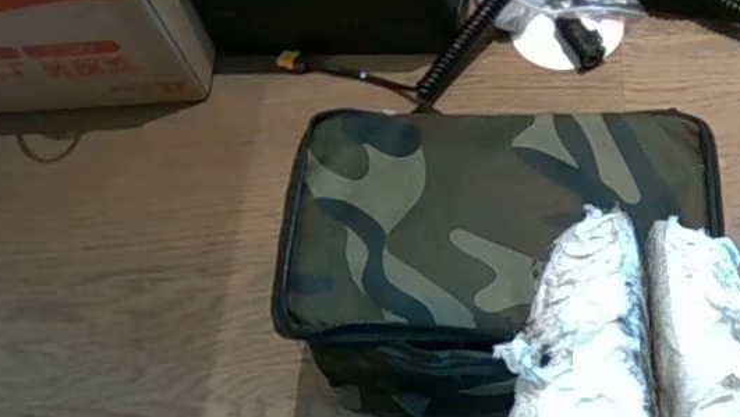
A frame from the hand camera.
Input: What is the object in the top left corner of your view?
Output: A cardboard box
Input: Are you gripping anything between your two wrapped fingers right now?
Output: No, nothing appears to be held between the fingers.
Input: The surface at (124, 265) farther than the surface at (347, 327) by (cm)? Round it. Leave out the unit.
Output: 29
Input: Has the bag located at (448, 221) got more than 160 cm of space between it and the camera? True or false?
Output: False
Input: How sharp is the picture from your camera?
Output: Slightly soft and blurry
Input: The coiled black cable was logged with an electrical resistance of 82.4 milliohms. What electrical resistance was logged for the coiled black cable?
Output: The coiled black cable was logged at 82.4 milliohms.
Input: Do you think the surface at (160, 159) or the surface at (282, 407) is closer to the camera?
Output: surface at (282, 407)
